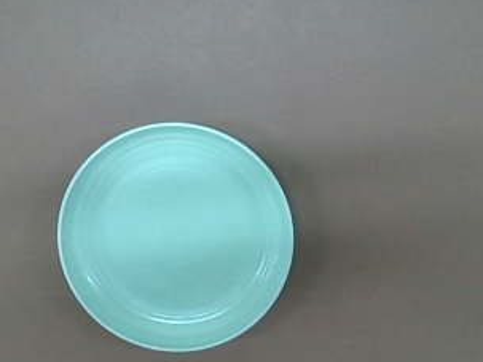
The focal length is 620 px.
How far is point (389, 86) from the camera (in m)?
0.515
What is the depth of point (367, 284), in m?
0.542
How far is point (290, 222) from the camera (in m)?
0.510
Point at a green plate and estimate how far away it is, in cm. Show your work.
Pixel: (176, 235)
Edge pixels: (58, 237), (292, 237)
Size in the image = 292 − 58 = 234 px
True size ≈ 19.7 cm
Distance from the camera = focal length × true size ÷ size in the image = 620 × 19.7 ÷ 234 = 52.2 cm
